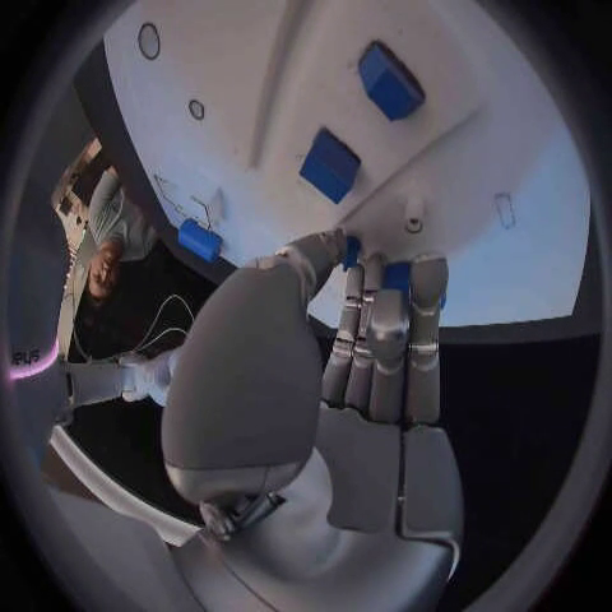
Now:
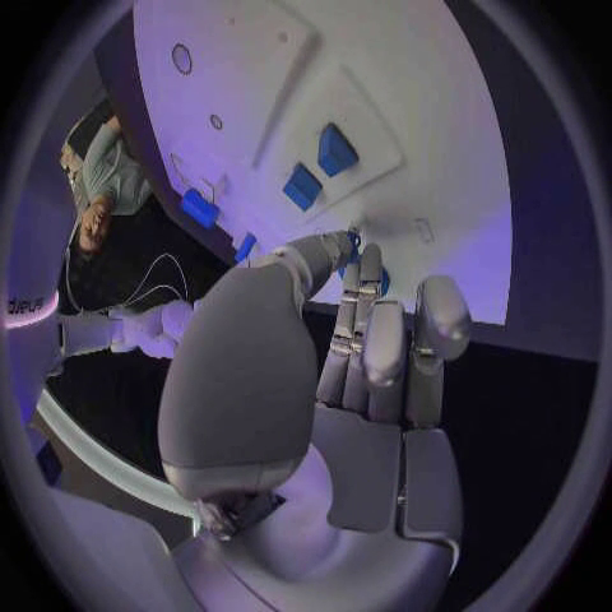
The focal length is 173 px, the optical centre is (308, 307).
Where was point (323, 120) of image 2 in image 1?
[359, 42]
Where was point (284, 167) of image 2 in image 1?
[299, 147]
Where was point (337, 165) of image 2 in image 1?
[404, 91]
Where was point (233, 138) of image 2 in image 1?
[221, 124]
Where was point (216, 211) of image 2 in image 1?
[216, 239]
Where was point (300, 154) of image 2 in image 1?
[322, 115]
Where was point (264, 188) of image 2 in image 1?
[271, 192]
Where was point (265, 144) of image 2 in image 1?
[266, 120]
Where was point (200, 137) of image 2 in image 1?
[183, 142]
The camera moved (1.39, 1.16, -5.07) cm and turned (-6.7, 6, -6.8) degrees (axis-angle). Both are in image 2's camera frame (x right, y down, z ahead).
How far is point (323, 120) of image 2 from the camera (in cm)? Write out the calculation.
Match in image 1: (359, 42)
Lens distortion: too large to triangulate
Depth by eye ≈ 7.2 cm
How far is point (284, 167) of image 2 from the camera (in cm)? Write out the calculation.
Match in image 1: (299, 147)
Lens distortion: too large to triangulate
Depth by eye ≈ 11.3 cm
